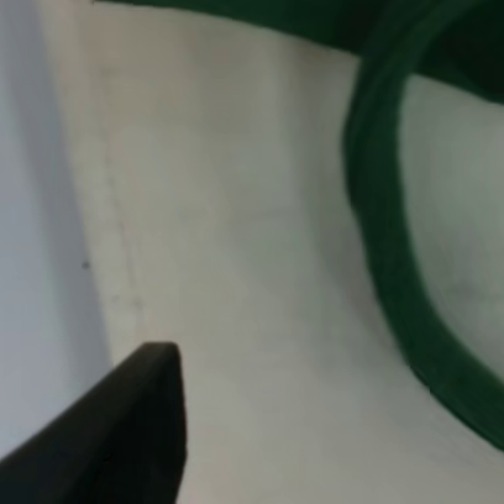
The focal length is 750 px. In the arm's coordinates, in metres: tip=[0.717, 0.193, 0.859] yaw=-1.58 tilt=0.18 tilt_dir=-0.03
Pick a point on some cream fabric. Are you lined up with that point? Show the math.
Cream fabric: at (241, 219)
Where the gripper would land: (366, 240)
Error right in the image ≈ -0.037 m
Error up in the image ≈ 0.006 m
Image right, in the arm's axes = (cos(yaw), sin(yaw)) = (cos(-1.58), sin(-1.58)) = (-0.009, -1.000)
Image up, in the arm's axes = (-sin(yaw), cos(yaw)) = (1.000, -0.009)
Move = error right × image right + error up × image up = -0.037 × (-0.009, -1.000) + 0.006 × (1.000, -0.009) = (0.006, 0.037) m
Goal = tip + move = (0.717, 0.193) + (0.006, 0.037) = (0.723, 0.230) m
Length of the move = √(0.006² + 0.037²) = 0.037 m
Lined up (within 0.02 m)? 0.037 ≥ 0.02, so no
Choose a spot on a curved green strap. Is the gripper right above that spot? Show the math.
Curved green strap: at (381, 219)
Where the gripper would land: (366, 240)
Error right in the image ≈ 0.004 m
Error up in the image ≈ 0.006 m
Image right, in the arm's axes = (cos(yaw), sin(yaw)) = (cos(-1.58), sin(-1.58)) = (-0.009, -1.000)
Image up, in the arm's axes = (-sin(yaw), cos(yaw)) = (1.000, -0.009)
Move = error right × image right + error up × image up = 0.004 × (-0.009, -1.000) + 0.006 × (1.000, -0.009) = (0.006, -0.004) m
Goal = tip + move = (0.717, 0.193) + (0.006, -0.004) = (0.723, 0.189) m
Length of the move = √(0.006² + (-0.004)²) = 0.007 m
Lined up (within 0.02 m)? 0.007 < 0.02, so yes
